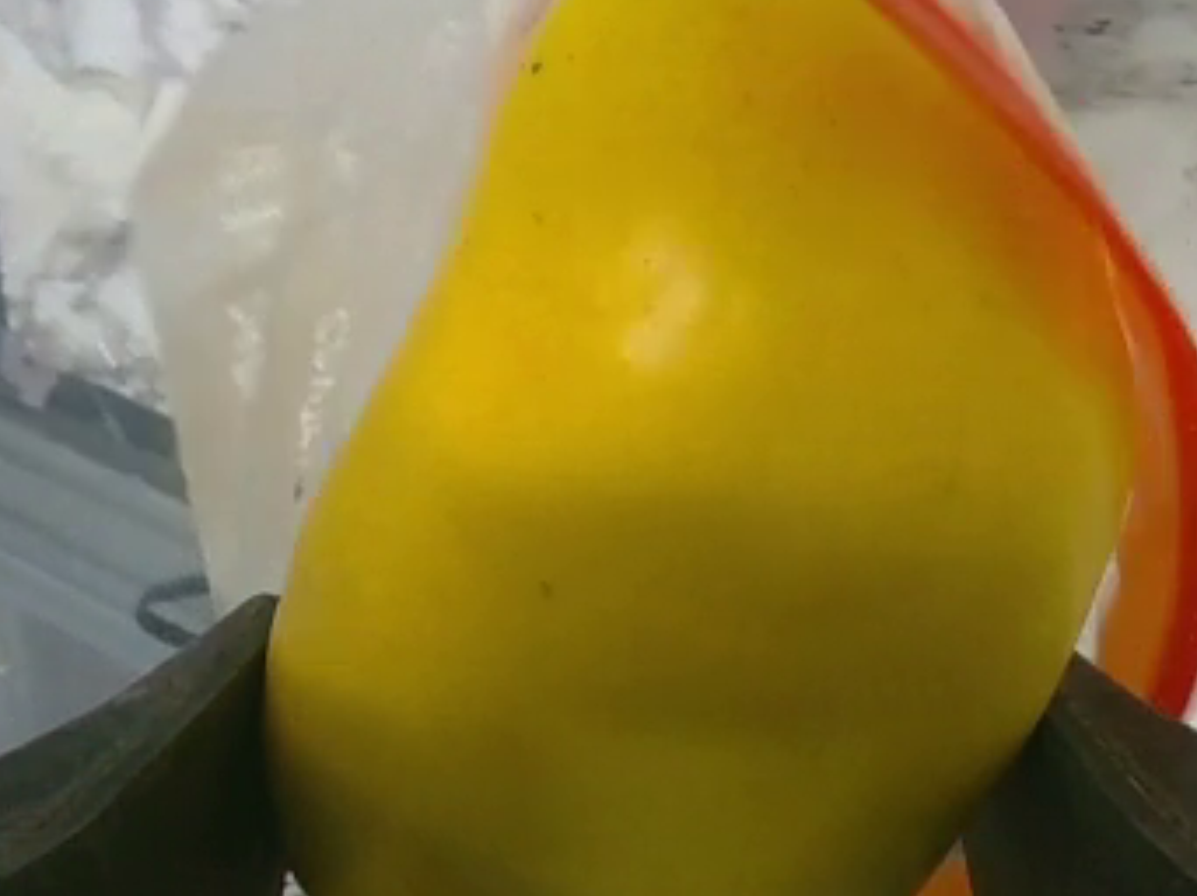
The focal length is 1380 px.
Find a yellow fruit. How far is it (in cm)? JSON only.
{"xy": [705, 544], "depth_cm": 9.0}
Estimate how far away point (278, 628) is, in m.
0.116
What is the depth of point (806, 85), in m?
0.089
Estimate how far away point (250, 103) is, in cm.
41.7
